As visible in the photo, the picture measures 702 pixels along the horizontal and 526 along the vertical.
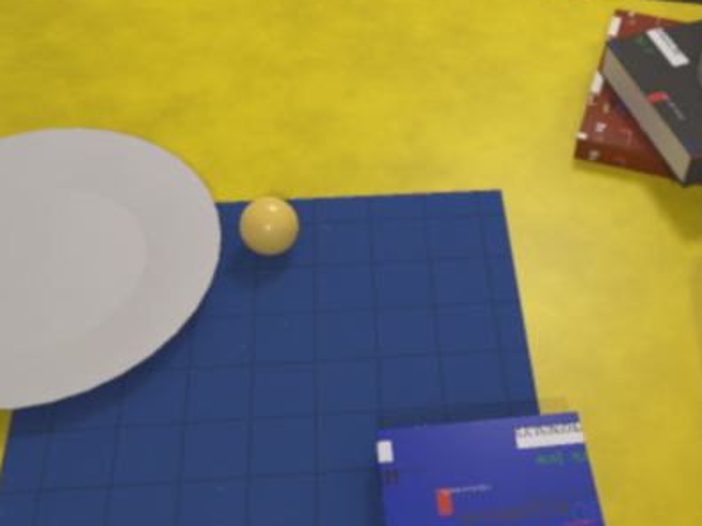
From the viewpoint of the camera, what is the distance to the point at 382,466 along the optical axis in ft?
1.81

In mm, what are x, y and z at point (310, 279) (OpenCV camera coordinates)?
(-28, 12, 675)

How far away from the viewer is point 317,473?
22.80 inches

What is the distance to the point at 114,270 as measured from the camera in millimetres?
683

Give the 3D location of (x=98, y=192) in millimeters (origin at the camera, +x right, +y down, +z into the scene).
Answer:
(-183, -51, 732)

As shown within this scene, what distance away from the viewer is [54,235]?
0.71 metres

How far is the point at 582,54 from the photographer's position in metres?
0.82

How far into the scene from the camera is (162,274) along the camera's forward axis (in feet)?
2.21

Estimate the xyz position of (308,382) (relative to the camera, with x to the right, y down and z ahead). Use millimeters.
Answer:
(-27, 77, 621)

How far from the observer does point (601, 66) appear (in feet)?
2.56

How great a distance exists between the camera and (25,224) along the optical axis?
715 mm

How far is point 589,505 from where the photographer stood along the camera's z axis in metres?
0.53
